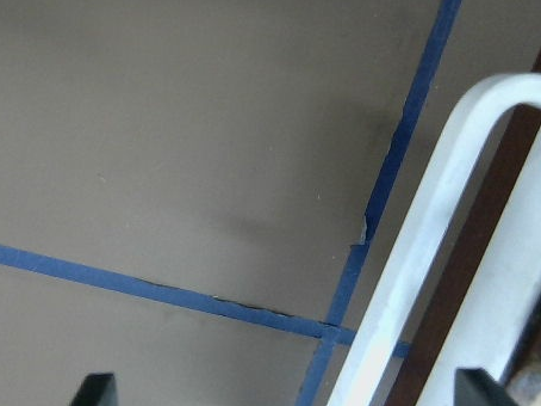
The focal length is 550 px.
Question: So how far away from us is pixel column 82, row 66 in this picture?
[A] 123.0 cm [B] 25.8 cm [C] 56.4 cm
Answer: B

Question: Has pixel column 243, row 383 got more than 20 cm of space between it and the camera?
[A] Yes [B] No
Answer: A

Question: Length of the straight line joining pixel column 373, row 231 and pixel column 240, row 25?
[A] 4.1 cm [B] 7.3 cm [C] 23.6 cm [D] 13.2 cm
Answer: D

